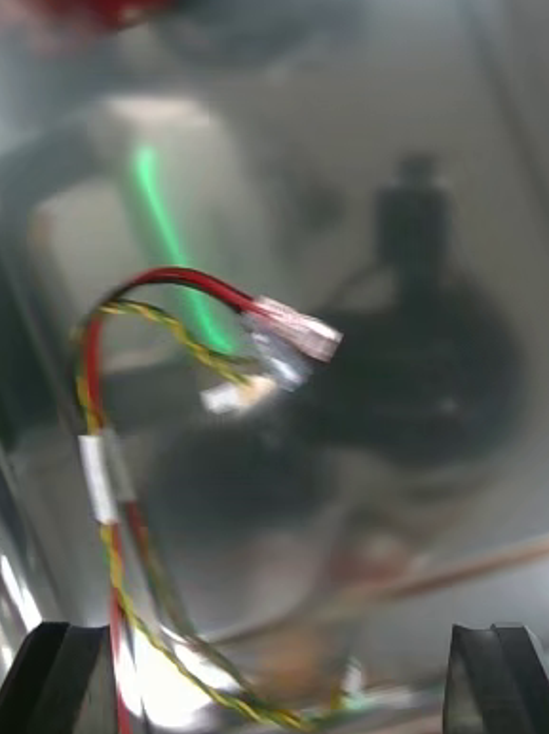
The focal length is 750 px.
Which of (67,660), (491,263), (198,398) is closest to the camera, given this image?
(67,660)

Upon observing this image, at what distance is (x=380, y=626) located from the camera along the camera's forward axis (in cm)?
21.4

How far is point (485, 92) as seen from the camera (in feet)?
0.590

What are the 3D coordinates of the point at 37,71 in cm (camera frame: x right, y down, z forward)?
(-6.5, -8.1, 19.7)

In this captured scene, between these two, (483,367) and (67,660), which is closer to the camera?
(67,660)

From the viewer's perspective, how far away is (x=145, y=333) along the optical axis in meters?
0.208

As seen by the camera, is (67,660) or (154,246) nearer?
(67,660)

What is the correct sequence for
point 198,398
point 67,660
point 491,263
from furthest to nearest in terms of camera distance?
point 198,398 → point 491,263 → point 67,660

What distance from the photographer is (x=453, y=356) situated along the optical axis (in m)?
0.195

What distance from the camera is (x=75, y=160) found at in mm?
201

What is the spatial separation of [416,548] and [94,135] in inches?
5.57

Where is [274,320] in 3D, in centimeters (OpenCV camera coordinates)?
(0.0, -1.3, 20.1)

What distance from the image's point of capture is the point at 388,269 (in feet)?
0.634

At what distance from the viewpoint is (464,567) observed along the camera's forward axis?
206mm

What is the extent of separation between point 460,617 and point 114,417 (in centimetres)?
10.9

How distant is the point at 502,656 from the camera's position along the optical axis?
0.100m

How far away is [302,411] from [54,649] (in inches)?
4.42

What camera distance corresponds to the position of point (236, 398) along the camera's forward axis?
8.16 inches

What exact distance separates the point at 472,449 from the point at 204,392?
73 millimetres

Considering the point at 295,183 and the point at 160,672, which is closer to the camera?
the point at 295,183

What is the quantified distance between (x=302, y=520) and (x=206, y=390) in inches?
1.74

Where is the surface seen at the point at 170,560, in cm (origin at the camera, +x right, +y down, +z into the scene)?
(-3.0, 5.4, 22.0)

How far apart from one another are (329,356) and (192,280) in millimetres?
42
